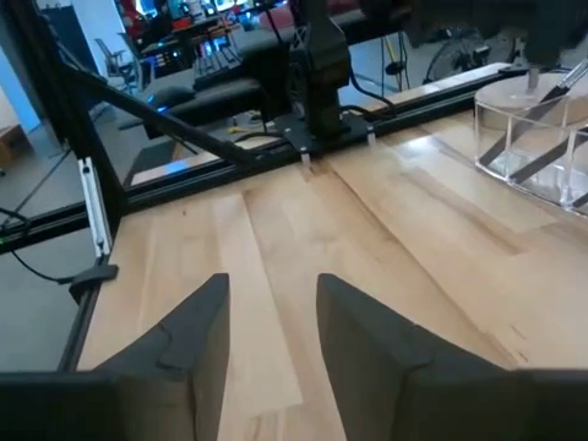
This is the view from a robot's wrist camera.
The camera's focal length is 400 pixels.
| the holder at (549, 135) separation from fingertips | 44.1 cm. |
